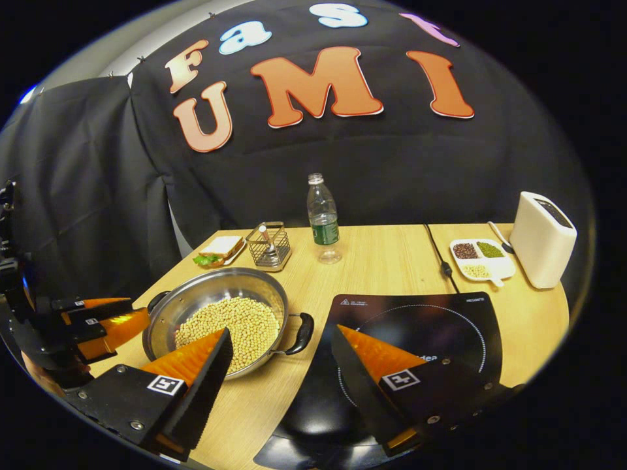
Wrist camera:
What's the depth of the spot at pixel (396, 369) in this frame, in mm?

82

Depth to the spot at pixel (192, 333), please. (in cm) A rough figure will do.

31

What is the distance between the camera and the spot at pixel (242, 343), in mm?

291

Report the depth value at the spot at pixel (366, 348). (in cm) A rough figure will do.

11

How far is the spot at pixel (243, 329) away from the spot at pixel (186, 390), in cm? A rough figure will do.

29

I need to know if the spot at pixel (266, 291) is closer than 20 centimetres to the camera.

No.

